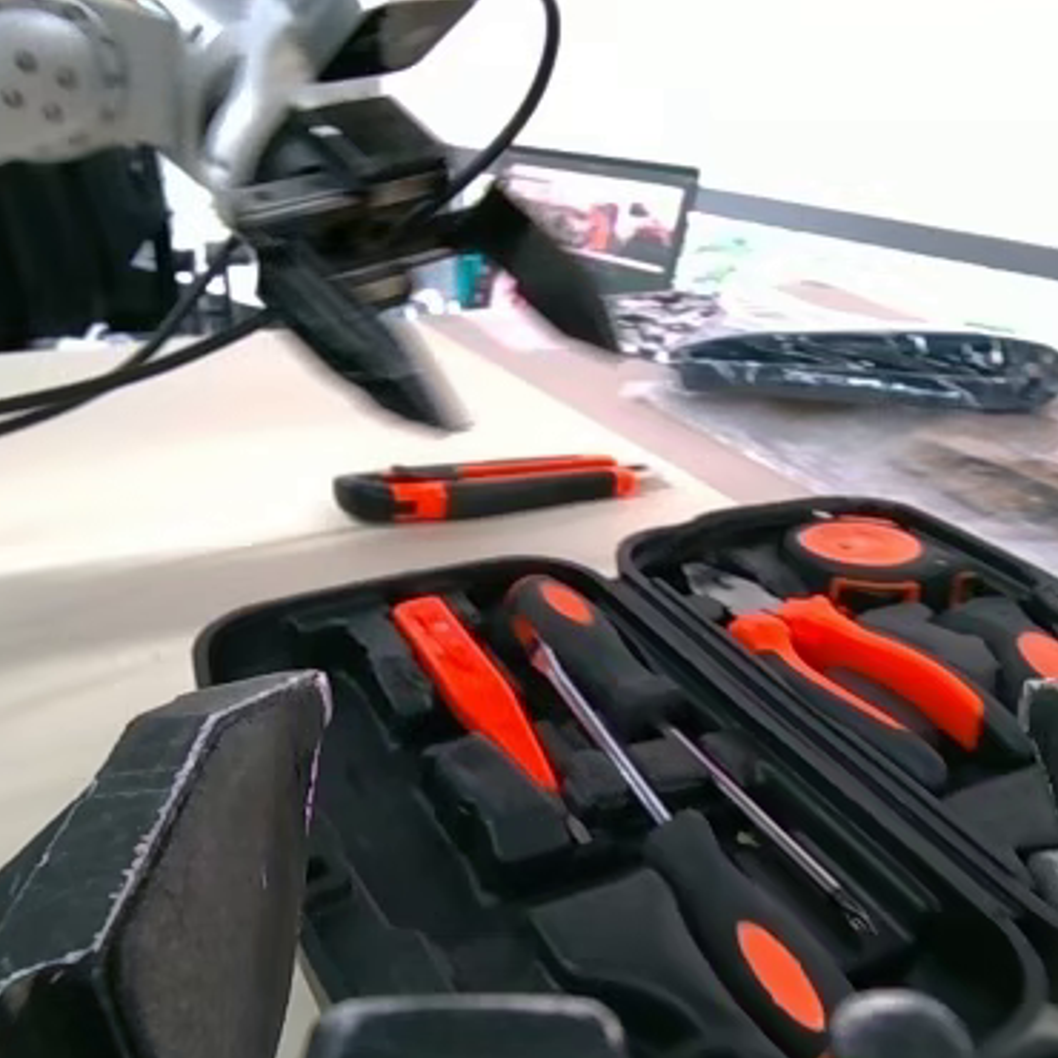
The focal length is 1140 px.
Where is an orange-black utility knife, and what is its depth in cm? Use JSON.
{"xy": [490, 493], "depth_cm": 51.9}
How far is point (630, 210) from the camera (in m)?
1.11
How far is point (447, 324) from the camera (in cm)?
80.6
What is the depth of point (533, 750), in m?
0.32
